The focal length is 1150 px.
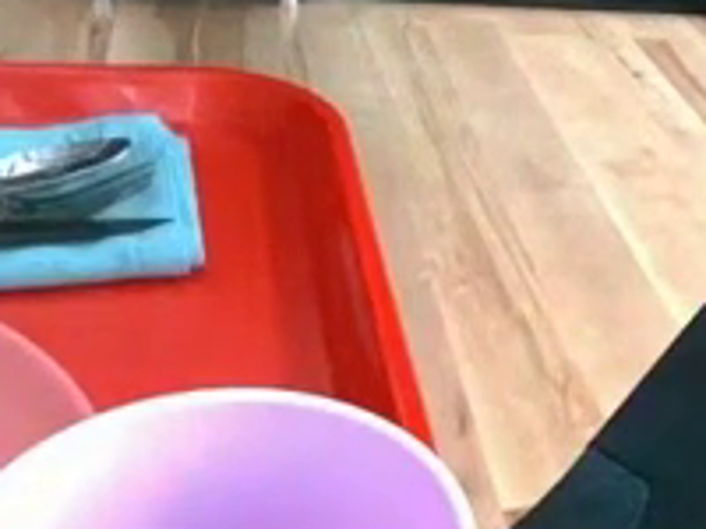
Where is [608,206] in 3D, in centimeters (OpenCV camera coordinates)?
(11.8, -2.6, 52.5)

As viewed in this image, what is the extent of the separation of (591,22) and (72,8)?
0.314 meters

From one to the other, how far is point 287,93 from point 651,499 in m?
0.500

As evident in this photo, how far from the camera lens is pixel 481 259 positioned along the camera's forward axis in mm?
480

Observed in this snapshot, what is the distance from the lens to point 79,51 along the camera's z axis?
640mm

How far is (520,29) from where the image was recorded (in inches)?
28.42

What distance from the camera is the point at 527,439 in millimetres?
384

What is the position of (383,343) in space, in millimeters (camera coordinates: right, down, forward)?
(11, 26, 390)

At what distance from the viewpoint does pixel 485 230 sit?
0.500m

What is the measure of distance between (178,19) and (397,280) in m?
0.295

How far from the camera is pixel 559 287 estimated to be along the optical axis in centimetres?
46.3

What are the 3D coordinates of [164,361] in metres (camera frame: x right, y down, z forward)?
(-0.059, 0.031, 0.412)

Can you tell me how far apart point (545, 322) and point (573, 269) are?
0.043 meters

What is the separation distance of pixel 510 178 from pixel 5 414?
261 millimetres

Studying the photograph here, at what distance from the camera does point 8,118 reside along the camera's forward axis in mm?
552

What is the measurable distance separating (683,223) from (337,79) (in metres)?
0.214

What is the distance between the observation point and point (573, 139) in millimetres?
584

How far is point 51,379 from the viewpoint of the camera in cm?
36.5
